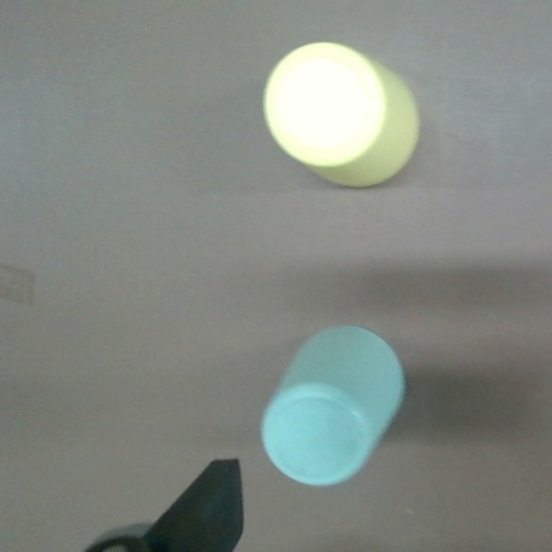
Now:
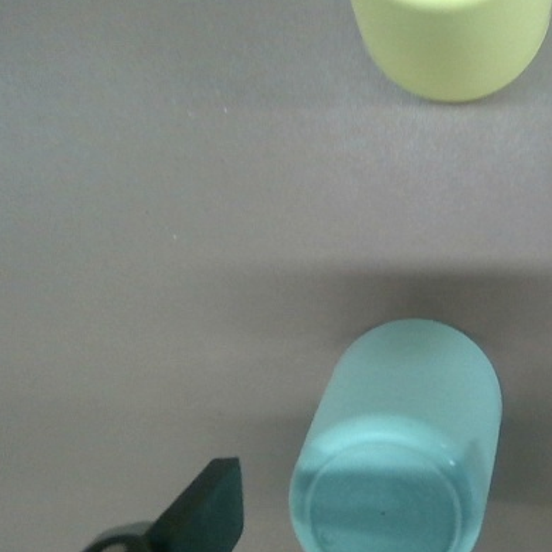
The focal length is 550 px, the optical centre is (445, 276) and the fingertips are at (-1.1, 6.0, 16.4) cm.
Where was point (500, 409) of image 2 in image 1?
[401, 380]
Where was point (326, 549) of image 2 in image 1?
[283, 459]
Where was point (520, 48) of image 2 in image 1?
[393, 162]
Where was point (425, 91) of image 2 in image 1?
[341, 182]
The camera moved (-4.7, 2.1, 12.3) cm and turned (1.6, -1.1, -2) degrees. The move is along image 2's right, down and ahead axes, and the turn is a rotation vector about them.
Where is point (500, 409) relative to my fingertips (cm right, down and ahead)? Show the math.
Match in image 1: (401, 380)
Lens distortion: small
Without the rotation = (401, 380) rotated by (-1.6, 1.1, 2) degrees = (408, 394)
Disparity in x = 408 - 500 = -92 px
Pixels from centre = 408 - 445 = -37 px
Depth = (focal length · move right - pixels from centre · move ahead) / disparity = (550 · (-4.7) - (-37) · 12.3) / (-92) = (-2585 - (-455.1)) / (-92) = -2129.9 / (-92) = 23.2 cm
Right of the camera = (x - centre x) · depth / focal length = (500 - 445) · 23.2 / 550 = 2.3 cm
Down from the camera = (y - centre y) · depth / focal length = (409 - 276) · 23.2 / 550 = 5.6 cm
From the fingertips = (right, down, depth) - fingertips = (2.3, 5.6, 23.2) - (-1.1, 6.0, 16.4) = (3.4, -0.4, 6.8) cm
Between the fingers? no
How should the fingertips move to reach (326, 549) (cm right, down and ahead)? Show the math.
Match in image 1: (283, 459)
Lens distortion: small
Without the rotation = (283, 459) rotated by (-1.6, 1.1, 2) degrees = (286, 470)
Disparity in y = 470 - 549 = -79 px
Pixels from centre = 470 - 276 = 194 px
Depth = (focal length · move down - pixels from centre · move ahead) / disparity = (550 · 2.1 - 194 · 12.3) / (-79) = (1155 - 2386.2) / (-79) = -1231.2 / (-79) = 15.6 cm
Right of the camera = (x - centre x) · depth / focal length = (326 - 445) · 15.6 / 550 = -3.4 cm
Down from the camera = (y - centre y) · depth / focal length = (549 - 276) · 15.6 / 550 = 7.7 cm
From the fingertips = (right, down, depth) - fingertips = (-3.4, 7.7, 15.6) - (-1.1, 6.0, 16.4) = (-2.3, 1.7, -0.8) cm
Between the fingers? maybe
